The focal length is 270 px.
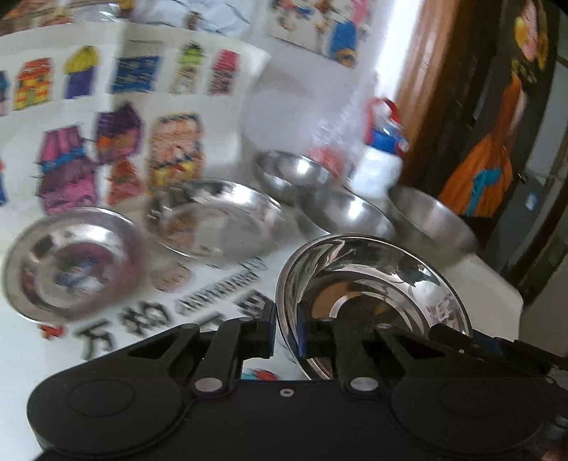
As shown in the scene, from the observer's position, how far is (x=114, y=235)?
24.1 centimetres

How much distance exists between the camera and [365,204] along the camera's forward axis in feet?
1.172

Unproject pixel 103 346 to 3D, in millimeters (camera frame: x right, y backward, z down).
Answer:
(-145, -163, 82)

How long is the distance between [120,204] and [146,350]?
282 mm

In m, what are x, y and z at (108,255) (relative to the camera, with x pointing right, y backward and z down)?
(-0.183, -0.229, 0.011)

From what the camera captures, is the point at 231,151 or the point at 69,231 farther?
the point at 231,151

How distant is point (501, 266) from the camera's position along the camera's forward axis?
1591mm

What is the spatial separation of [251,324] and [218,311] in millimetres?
135

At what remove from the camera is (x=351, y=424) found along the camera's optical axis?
0.046 m

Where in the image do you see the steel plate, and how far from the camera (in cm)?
(373,283), 21.8 cm

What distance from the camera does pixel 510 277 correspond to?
172.9cm

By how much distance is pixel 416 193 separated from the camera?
16.10 inches

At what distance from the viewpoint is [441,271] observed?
367mm

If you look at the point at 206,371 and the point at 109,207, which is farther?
the point at 109,207

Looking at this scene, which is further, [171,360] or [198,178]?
[198,178]

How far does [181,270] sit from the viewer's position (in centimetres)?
25.2

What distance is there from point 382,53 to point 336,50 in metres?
0.178

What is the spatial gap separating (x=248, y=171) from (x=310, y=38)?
0.254m

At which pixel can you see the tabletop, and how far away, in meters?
(497, 300), 0.345 meters
